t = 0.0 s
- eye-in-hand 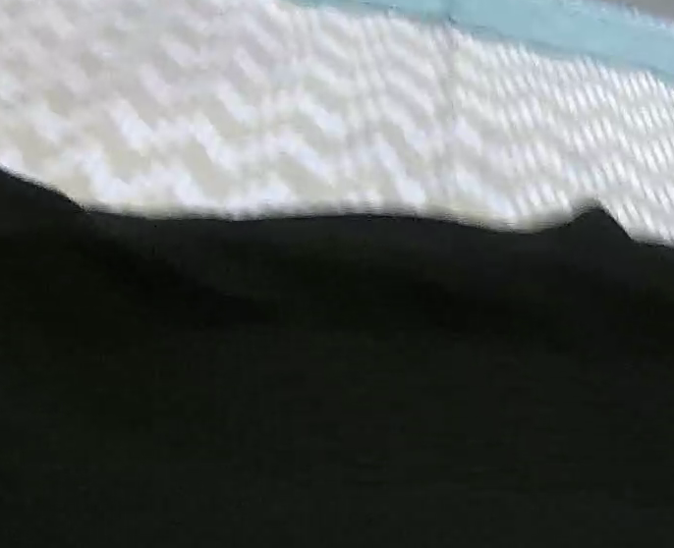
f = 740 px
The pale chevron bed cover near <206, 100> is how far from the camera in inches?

12.7

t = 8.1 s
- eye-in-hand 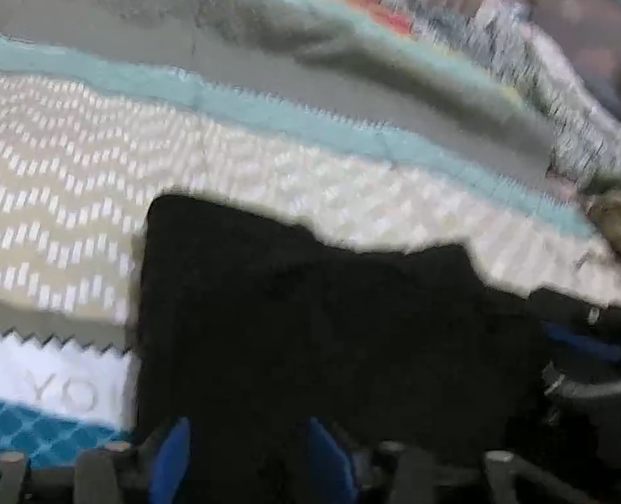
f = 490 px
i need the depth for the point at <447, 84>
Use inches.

28.8

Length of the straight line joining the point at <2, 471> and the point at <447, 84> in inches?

30.8

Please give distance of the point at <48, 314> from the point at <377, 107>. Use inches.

21.5

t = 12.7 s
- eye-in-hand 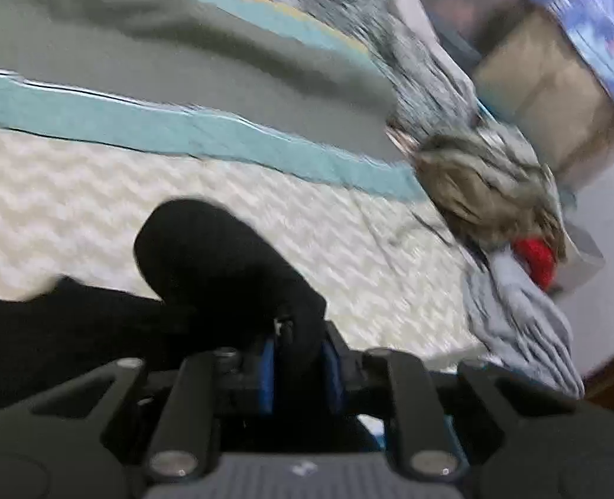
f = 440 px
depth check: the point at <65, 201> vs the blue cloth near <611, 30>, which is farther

blue cloth near <611, 30>

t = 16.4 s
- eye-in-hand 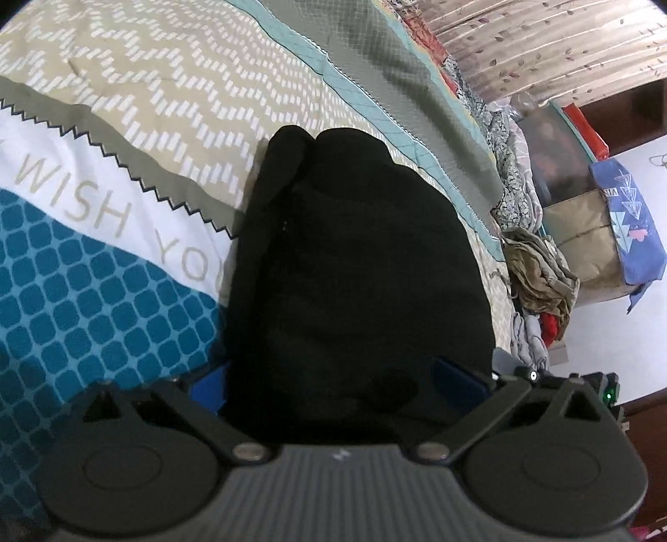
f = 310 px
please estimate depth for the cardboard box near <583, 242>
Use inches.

31.9

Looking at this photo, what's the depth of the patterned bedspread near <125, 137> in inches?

4.5

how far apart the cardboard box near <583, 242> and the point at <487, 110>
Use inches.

25.6

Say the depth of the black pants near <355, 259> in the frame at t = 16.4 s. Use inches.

6.0

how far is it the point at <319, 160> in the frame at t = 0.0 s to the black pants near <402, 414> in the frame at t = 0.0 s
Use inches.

5.1

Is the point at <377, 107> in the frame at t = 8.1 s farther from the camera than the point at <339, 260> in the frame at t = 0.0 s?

yes

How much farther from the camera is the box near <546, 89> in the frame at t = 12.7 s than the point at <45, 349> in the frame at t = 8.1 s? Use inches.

25.1

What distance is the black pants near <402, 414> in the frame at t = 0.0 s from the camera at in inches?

8.3

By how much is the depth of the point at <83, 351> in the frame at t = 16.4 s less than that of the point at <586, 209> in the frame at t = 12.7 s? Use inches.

52.3

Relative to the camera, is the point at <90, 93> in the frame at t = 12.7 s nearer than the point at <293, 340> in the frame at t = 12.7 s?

no

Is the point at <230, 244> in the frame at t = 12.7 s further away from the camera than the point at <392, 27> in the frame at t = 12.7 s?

no

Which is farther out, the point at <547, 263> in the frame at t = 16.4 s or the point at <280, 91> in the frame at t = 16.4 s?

point at <547, 263> in the frame at t = 16.4 s

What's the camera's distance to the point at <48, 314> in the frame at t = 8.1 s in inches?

7.8

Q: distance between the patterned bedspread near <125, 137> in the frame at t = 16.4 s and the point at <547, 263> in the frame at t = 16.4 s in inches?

34.1

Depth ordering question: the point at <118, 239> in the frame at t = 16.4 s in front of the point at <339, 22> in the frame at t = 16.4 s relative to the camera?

yes

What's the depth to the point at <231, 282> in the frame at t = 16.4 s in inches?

6.0

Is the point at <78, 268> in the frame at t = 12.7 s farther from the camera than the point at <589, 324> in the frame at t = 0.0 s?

yes

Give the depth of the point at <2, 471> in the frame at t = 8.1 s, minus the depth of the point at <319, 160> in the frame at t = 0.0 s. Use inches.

-9.1

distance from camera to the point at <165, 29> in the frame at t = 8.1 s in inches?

21.6

